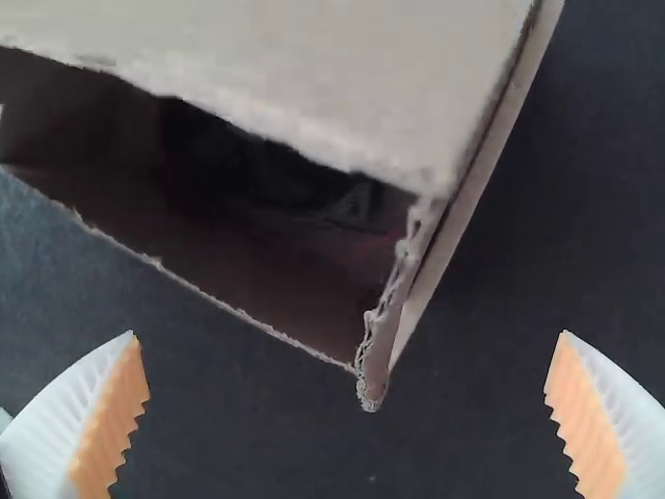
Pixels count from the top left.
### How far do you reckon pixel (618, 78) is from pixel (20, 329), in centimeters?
~35.7 centimeters

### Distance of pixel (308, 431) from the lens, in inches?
About 10.7 inches.

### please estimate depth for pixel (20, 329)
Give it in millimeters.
Maybe 304 millimeters.

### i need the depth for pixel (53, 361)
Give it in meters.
It's roughly 0.302 meters from the lens.

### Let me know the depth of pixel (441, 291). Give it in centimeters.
It's roughly 24.4 centimeters from the lens.

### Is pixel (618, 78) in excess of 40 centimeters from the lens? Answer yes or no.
no

